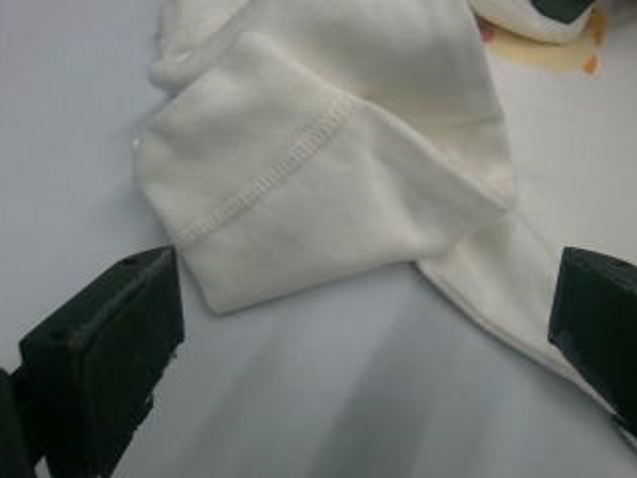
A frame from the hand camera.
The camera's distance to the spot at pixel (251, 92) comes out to 13 centimetres.
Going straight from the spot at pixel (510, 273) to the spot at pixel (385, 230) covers 5 centimetres.
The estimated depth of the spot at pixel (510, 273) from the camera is 16 centimetres.
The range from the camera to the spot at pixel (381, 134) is 13 centimetres.
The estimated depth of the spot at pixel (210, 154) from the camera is 13 centimetres.
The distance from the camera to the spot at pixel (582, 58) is 24 centimetres.
